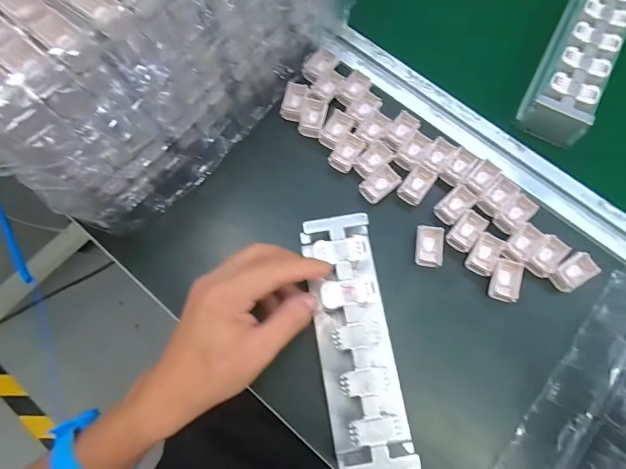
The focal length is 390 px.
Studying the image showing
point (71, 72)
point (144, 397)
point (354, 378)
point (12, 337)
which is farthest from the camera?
point (12, 337)

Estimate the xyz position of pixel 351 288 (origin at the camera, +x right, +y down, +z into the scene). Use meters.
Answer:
(0.030, 0.042, 0.300)

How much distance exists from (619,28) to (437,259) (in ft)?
0.98

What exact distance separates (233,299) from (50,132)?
0.501 ft

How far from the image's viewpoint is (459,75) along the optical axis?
22.33 inches

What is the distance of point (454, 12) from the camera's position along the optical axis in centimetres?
52.7

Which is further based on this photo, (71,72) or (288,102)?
(288,102)

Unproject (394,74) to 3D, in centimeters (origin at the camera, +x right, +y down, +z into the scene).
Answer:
(8.4, -16.7, 40.3)

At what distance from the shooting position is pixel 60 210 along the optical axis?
304 millimetres

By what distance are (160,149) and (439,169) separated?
0.25m

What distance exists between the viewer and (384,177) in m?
0.36

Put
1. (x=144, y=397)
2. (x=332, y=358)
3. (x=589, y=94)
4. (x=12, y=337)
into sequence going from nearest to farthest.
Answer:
(x=144, y=397) < (x=332, y=358) < (x=589, y=94) < (x=12, y=337)

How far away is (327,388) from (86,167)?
24.6 cm

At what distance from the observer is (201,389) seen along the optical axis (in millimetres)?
243

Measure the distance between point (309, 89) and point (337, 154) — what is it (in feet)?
0.24

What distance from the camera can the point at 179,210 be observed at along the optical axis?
1.222ft

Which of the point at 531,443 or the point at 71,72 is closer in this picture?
the point at 71,72

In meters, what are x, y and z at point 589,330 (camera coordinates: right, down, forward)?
(0.234, 0.081, 0.327)

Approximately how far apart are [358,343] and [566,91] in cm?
30.3

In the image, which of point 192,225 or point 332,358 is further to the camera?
point 192,225

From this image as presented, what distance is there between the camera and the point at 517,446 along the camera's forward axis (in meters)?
0.30

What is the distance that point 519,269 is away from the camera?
0.34 m

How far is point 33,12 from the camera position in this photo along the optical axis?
237mm
